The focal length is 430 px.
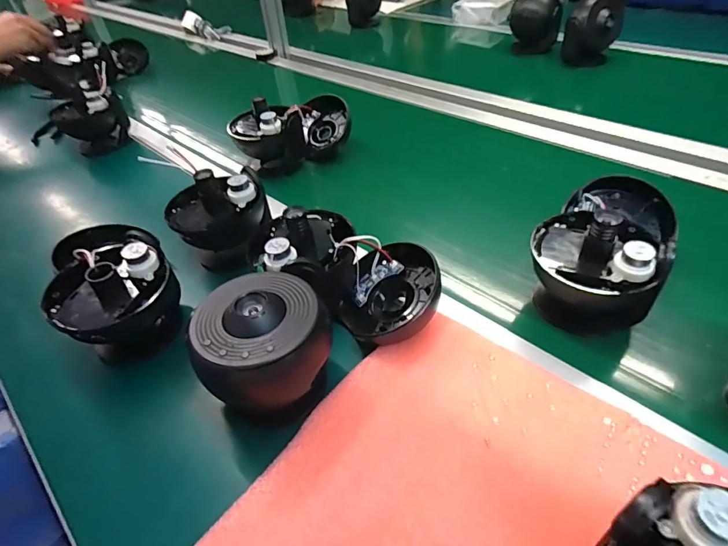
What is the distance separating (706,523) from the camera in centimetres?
21.1

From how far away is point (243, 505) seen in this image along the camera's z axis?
32.4 centimetres

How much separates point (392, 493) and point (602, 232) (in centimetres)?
29.2

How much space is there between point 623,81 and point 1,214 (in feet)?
4.368

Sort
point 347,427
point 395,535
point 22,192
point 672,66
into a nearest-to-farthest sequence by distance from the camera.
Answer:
point 395,535
point 347,427
point 22,192
point 672,66

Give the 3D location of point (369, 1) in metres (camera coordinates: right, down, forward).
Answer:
(0.017, -0.803, 1.263)

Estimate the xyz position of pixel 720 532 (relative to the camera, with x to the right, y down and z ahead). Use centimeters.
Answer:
(17.4, 12.6, 20.8)

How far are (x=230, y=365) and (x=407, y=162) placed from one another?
49.5cm

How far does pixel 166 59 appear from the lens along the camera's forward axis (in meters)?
1.133

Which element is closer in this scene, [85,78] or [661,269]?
[661,269]

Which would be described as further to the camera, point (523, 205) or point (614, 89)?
point (614, 89)

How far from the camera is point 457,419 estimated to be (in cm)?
36.8

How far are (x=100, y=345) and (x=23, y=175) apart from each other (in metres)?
0.572

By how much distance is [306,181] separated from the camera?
69.2cm

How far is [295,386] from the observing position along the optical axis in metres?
0.349

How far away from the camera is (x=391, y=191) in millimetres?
670

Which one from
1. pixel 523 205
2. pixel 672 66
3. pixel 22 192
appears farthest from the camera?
pixel 672 66

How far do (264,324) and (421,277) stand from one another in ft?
0.614

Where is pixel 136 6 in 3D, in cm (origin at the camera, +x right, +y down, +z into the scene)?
(-94.2, -110.3, 177.0)

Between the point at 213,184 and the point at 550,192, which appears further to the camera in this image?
the point at 550,192

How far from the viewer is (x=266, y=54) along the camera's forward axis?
112.7cm

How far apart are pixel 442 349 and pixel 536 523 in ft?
0.527

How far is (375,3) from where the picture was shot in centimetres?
127.8
